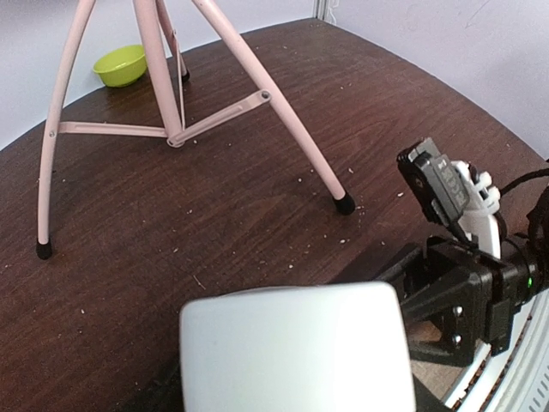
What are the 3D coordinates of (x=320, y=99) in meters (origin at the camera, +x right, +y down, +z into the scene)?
(0.061, -0.182, 0.432)

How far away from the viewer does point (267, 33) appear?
1.943 feet

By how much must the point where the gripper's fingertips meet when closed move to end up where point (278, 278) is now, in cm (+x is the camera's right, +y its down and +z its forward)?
(-0.4, 0.7, 17.6)

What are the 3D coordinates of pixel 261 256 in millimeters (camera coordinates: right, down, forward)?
(-20, 41, 281)

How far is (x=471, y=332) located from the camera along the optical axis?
5.45 inches

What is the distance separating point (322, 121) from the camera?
15.76 inches

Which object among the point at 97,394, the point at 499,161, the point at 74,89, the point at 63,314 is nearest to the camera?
the point at 97,394

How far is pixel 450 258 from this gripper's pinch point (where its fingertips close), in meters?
0.135

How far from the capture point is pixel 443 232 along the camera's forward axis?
0.305m

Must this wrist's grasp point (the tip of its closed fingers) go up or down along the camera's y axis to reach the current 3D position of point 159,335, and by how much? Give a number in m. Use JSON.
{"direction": "down", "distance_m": 0.056}

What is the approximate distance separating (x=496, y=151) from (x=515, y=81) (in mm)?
202

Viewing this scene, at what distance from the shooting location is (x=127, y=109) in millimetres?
411

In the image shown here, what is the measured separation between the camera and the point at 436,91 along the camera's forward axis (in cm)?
48.7

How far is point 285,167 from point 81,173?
0.280m

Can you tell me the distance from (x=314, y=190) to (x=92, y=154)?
0.318m

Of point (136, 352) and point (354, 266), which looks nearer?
point (136, 352)

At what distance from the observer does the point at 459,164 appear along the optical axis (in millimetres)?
154

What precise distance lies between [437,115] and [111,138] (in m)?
0.534

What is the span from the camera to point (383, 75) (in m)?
0.500

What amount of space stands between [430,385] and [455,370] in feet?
0.106

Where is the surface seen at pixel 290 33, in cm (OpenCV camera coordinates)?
(2.0, -43.3, 59.8)

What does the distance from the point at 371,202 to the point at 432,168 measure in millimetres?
171

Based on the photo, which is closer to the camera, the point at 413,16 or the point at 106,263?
the point at 106,263

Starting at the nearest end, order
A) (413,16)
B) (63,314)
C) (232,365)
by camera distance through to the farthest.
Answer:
(232,365), (63,314), (413,16)

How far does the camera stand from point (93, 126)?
23.3 cm

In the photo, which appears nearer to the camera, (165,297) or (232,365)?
(232,365)

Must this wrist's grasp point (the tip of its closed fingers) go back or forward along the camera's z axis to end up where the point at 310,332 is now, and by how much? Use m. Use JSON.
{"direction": "back", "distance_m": 0.040}
